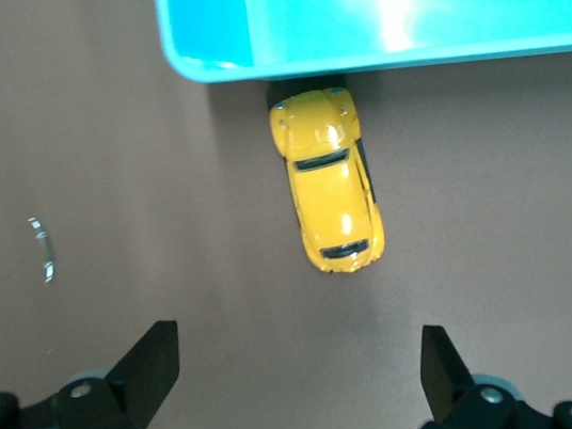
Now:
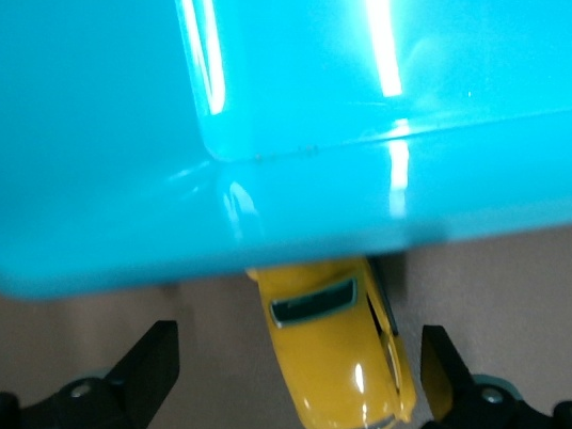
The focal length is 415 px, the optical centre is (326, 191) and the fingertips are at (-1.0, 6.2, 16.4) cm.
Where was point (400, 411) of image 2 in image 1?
[372, 242]
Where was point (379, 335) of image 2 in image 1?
[362, 189]
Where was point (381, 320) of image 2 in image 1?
[364, 180]
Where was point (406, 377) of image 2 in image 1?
[376, 217]
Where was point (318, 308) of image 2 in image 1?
[324, 162]
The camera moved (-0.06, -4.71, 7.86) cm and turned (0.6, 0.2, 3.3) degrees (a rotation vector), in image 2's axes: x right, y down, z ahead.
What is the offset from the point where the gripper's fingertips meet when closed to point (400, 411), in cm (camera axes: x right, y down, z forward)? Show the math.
Same point in image 1: (372, 242)
Lens distortion: small
Corrected for the turn = (372, 242) rotated by (-0.6, -0.2, -3.3) degrees = (374, 244)
Parallax in y = 244 − 411 = -167 px
Pixels from centre = 244 − 191 = 53 px
Depth = (focal length × move down − pixels from centre × move ahead) / parallax = (415 × (-4.71) − 53 × 7.86) / (-167) = (-1954.65 − 416.58) / (-167) = -2371.23 / (-167) = 14.2 cm
Right of the camera = (x − centre x) × depth / focal length = (400 − 326) × 14.2 / 415 = 2.5 cm
Down from the camera = (y − centre y) × depth / focal length = (411 − 191) × 14.2 / 415 = 7.5 cm
Offset = (right, down, depth) − fingertips = (2.5, 7.5, 14.2) − (-1.0, 6.2, 16.4) = (3.5, 1.3, -2.2) cm
If I closed now, would that point be between the fingertips? maybe
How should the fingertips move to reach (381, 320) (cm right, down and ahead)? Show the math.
Same point in image 1: (364, 180)
Lens distortion: small
Corrected for the turn = (364, 180) rotated by (-0.6, -0.2, -3.3) degrees = (362, 182)
Parallax in y = 182 − 320 = -138 px
Pixels from centre = 182 − 191 = -9 px
Depth = (focal length × move down − pixels from centre × move ahead) / parallax = (415 × (-4.71) − (-9) × 7.86) / (-138) = (-1954.65 − (-70.74)) / (-138) = -1883.91 / (-138) = 13.7 cm
Right of the camera = (x − centre x) × depth / focal length = (381 − 326) × 13.7 / 415 = 1.8 cm
Down from the camera = (y − centre y) × depth / focal length = (320 − 191) × 13.7 / 415 = 4.3 cm
Offset = (right, down, depth) − fingertips = (1.8, 4.3, 13.7) − (-1.0, 6.2, 16.4) = (2.8, -1.9, -2.7) cm
If I closed now, would that point be between the fingertips? no
